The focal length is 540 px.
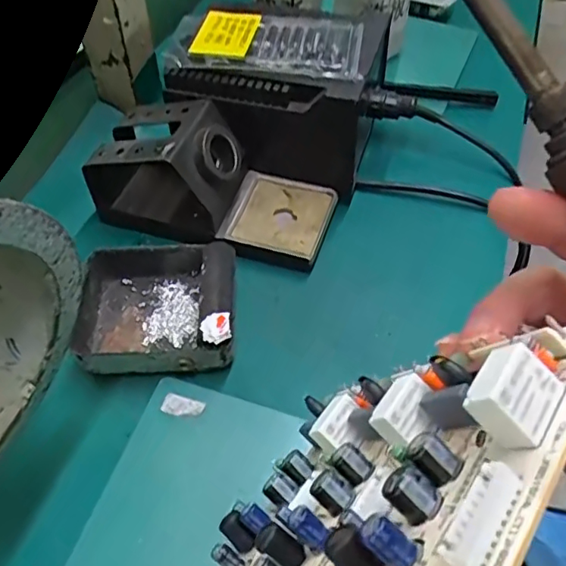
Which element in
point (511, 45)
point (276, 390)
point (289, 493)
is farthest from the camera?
point (276, 390)

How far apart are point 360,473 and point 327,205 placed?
24.7 cm

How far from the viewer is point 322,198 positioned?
0.394 m

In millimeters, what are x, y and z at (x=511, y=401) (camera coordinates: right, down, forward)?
(51, 26, 120)

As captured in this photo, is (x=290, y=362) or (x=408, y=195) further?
(x=408, y=195)

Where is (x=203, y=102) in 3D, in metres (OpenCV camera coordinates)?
(-0.054, -0.123, 0.373)

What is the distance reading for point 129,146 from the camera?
0.355 metres

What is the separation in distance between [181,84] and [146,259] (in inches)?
4.85

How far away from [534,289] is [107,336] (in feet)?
0.826

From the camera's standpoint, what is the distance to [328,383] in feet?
1.057

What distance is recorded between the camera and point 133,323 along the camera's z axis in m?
0.346

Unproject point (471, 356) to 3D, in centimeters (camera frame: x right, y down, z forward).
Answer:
(5.6, 2.2, 16.2)

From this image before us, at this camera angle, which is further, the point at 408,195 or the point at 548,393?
the point at 408,195

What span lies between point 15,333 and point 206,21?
255 mm

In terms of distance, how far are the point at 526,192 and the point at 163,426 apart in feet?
0.747

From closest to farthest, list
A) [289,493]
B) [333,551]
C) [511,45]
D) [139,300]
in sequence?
[333,551] < [511,45] < [289,493] < [139,300]

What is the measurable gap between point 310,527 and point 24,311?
16.0 centimetres

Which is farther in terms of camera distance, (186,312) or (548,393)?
(186,312)

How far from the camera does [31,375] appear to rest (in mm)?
259

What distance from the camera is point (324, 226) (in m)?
0.376

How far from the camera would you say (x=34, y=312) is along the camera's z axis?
9.52 inches

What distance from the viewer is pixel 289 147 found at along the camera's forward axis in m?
0.383

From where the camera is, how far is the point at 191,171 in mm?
348
